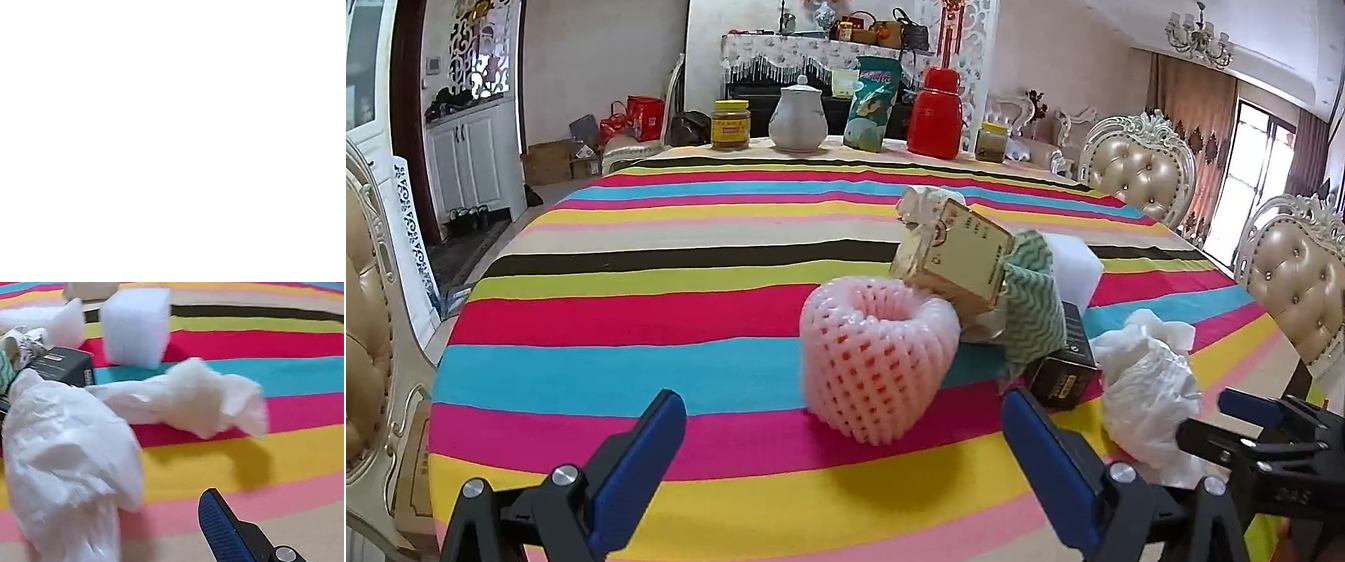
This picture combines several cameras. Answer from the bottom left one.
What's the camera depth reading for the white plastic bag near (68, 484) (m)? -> 0.113
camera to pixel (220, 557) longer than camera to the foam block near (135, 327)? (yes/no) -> no
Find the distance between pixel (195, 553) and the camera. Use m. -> 0.147
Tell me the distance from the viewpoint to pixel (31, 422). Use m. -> 0.121
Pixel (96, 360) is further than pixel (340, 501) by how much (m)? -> 0.107
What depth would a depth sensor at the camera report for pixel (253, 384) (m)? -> 0.179
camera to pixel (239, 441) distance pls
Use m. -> 0.211
